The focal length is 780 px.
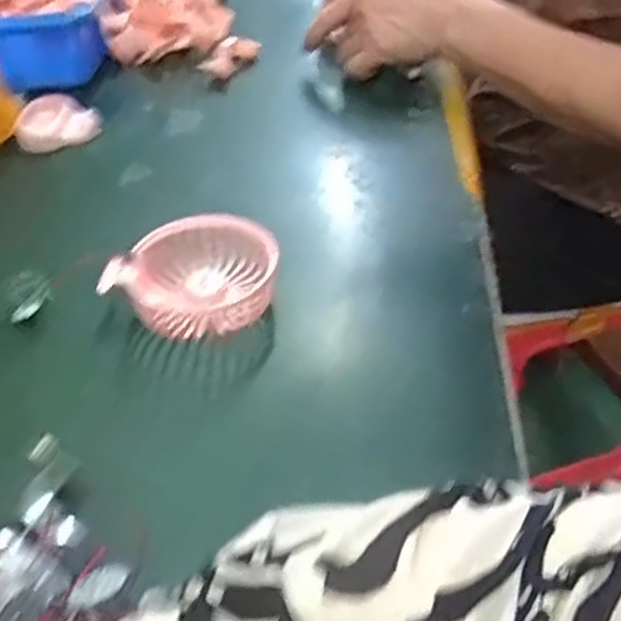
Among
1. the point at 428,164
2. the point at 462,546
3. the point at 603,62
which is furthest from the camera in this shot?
the point at 428,164

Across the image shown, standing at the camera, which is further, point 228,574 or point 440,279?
point 440,279

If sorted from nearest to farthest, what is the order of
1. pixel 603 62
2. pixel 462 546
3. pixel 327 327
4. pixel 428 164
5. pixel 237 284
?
1. pixel 462 546
2. pixel 237 284
3. pixel 603 62
4. pixel 428 164
5. pixel 327 327

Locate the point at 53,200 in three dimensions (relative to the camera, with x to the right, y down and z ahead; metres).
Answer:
(-0.205, -0.088, 0.620)

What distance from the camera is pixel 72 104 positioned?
637 mm

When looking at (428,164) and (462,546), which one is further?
(428,164)

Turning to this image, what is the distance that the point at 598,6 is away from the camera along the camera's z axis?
2.069 ft

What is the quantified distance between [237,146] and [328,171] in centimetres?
9.7

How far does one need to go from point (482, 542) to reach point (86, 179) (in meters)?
0.509

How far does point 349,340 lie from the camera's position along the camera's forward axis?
0.847m

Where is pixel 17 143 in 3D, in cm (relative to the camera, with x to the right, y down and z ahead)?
(-23.2, -13.2, 61.6)

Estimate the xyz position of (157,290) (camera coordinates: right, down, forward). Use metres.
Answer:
(-0.094, -0.012, 0.474)

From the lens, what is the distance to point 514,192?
2.855ft

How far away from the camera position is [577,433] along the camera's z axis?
1291 mm

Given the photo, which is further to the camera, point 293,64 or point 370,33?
point 293,64

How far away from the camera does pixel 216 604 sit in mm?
209

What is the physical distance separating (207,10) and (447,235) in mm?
322

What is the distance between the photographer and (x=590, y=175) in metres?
0.741

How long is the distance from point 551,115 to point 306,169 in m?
0.251

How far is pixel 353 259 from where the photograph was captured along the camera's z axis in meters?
0.819

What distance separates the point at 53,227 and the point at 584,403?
38.39 inches

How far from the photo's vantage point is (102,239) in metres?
0.632

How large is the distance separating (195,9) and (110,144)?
187 mm
